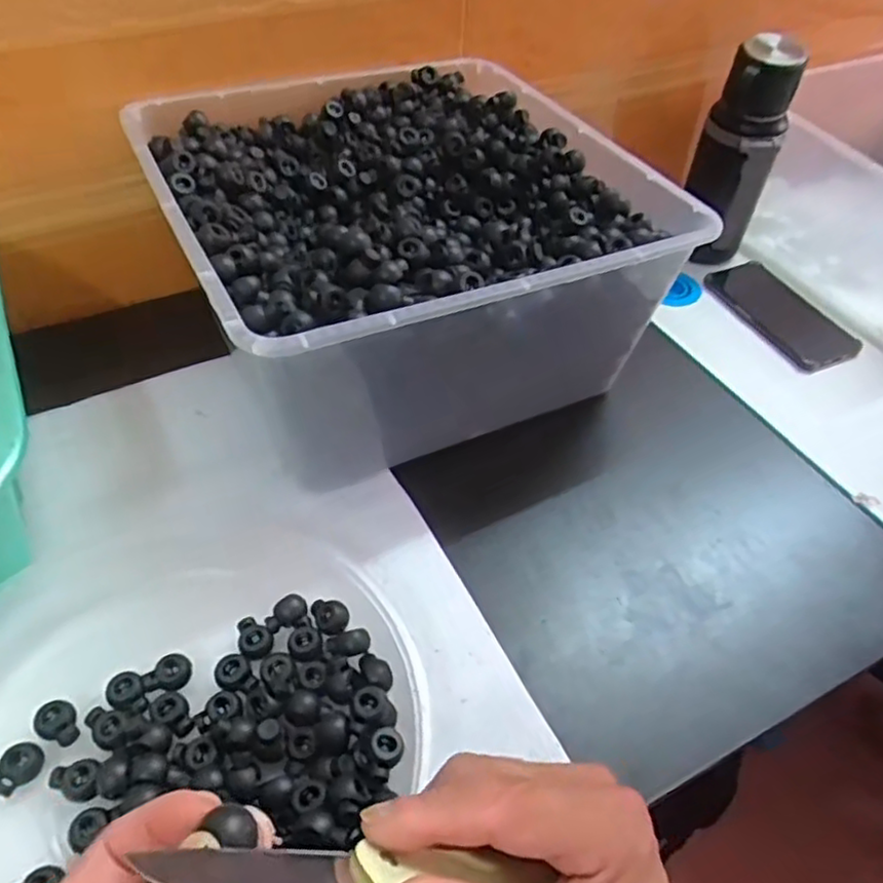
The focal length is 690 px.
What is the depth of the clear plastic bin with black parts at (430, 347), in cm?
49.6
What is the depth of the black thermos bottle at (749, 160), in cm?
73.0
